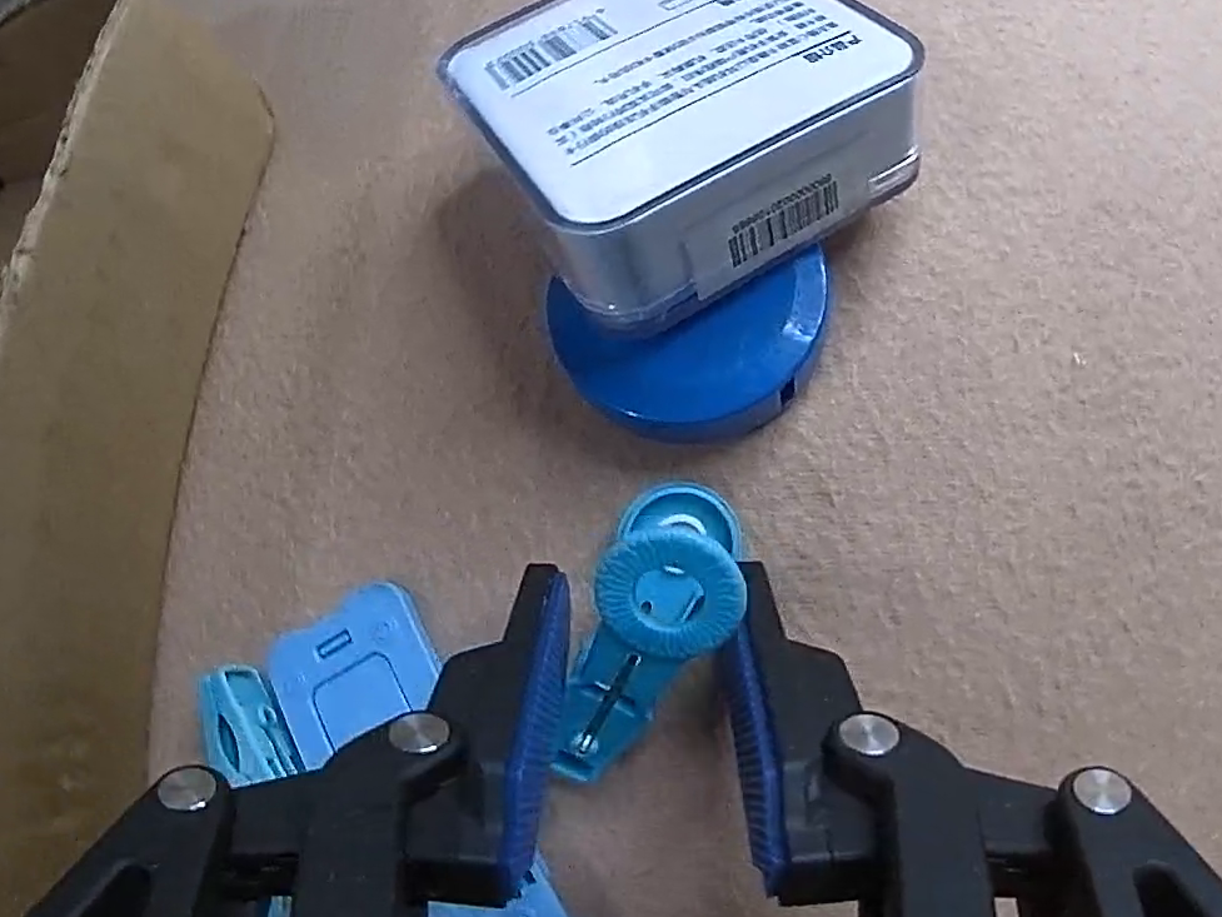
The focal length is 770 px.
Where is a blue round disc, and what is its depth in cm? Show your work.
Location: (702, 359)
Edges: (560, 369), (823, 335)
Span in the image = √((823 - 560)² + (369 - 335)²) = 265 px
Physical span ≈ 4.4 cm
Depth = focal length × physical span / span in the image = 770 × 4.4 / 265 = 12.8 cm
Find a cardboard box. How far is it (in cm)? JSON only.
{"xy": [51, 397], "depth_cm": 11.0}
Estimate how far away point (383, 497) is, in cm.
14.4
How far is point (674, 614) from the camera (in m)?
0.10
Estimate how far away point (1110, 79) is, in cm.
13.9
